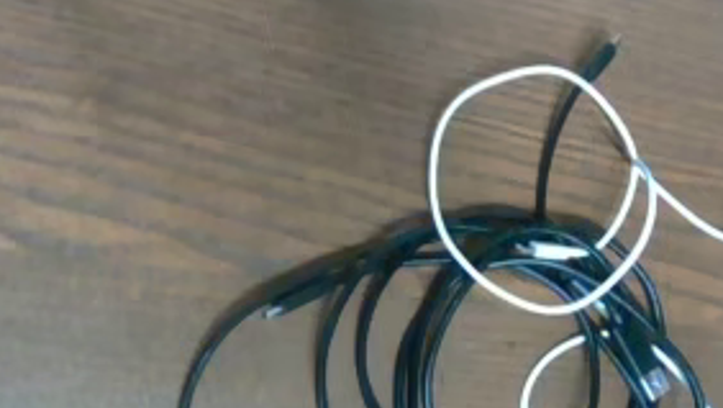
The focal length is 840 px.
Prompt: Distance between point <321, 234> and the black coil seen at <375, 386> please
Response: Estimated: 72 millimetres.

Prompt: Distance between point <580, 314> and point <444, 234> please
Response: Estimated: 79 millimetres.

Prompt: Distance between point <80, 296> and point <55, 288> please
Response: Estimated: 10 millimetres.

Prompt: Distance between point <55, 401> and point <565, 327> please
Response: Estimated: 230 millimetres.

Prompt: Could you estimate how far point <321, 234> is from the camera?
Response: Around 381 millimetres.

